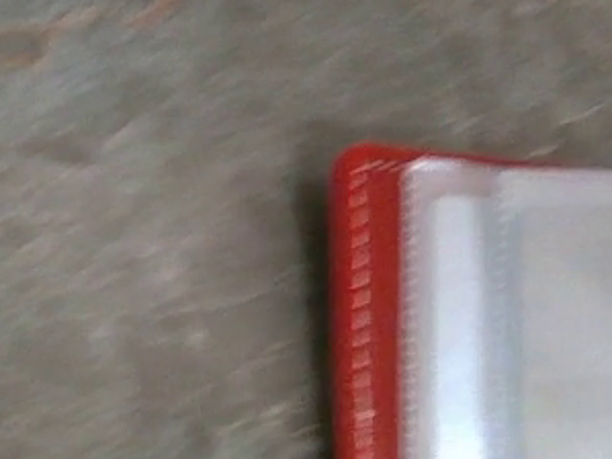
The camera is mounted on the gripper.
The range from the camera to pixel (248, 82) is 0.125 metres.
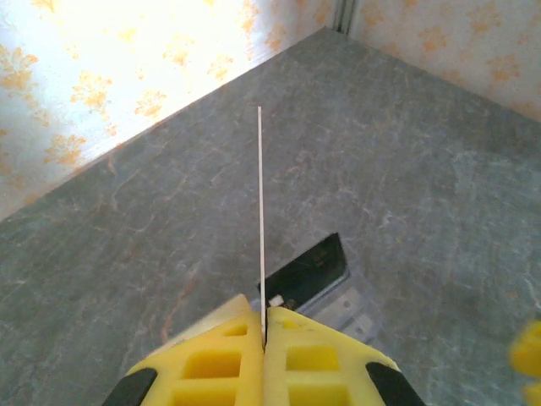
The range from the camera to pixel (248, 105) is 0.576 metres.
